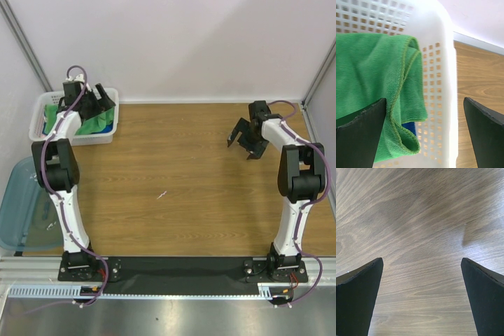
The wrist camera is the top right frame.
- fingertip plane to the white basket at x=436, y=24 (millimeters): 92
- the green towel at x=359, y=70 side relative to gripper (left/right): left
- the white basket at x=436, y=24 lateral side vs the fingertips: right
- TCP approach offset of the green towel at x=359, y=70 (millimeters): 34
